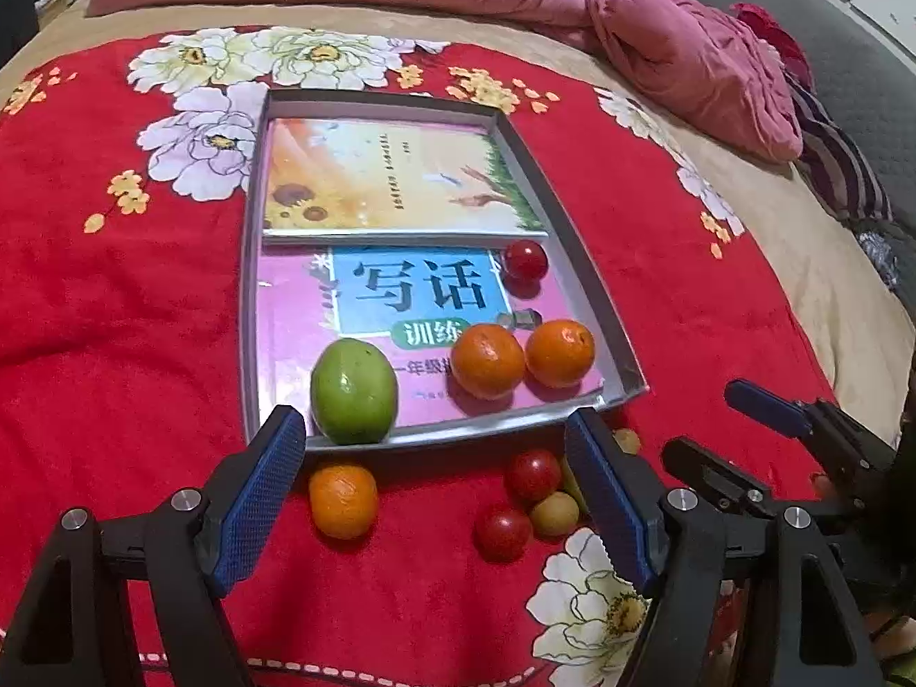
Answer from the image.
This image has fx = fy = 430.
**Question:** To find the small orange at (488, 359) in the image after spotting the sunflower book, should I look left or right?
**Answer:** right

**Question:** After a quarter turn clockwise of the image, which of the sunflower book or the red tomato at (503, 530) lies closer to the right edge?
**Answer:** the sunflower book

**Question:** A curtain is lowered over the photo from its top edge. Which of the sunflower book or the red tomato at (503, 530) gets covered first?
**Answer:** the sunflower book

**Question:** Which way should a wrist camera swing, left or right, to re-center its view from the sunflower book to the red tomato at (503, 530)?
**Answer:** right

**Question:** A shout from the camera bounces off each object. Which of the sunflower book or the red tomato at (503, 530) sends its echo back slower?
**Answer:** the sunflower book

